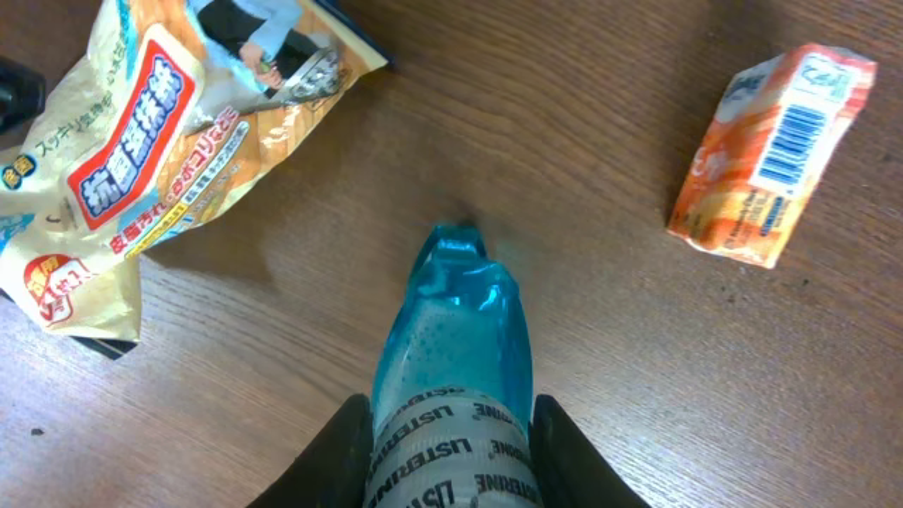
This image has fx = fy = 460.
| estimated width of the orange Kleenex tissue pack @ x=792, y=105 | 2 inches |
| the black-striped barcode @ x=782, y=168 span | 1 inch |
